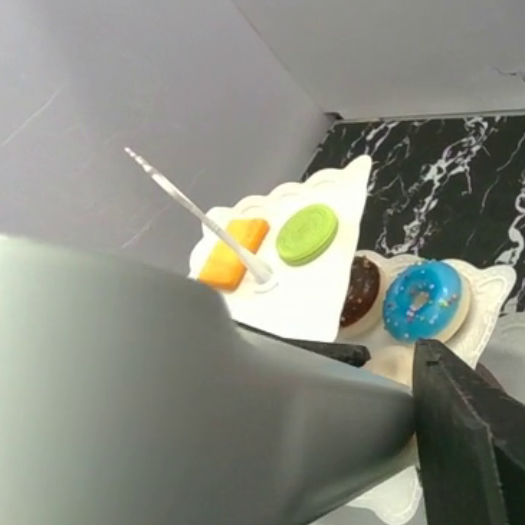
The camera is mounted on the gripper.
- In a selfie-style mirrored version of this photo, is the blue donut on the right side?
- No
- Relative to the blue donut, is steering to the left a move toward or away from it?
- Away from
